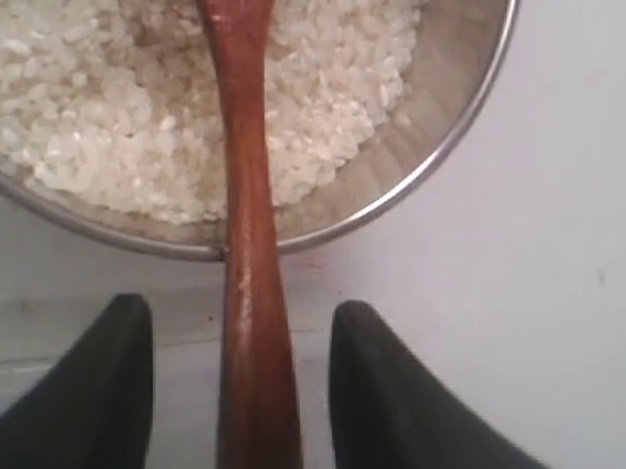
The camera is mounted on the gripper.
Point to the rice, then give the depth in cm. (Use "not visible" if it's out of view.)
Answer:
(49, 55), 14 centimeters
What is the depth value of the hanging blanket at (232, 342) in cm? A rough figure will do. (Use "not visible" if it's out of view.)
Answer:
not visible
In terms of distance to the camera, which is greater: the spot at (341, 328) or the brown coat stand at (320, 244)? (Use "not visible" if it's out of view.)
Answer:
not visible
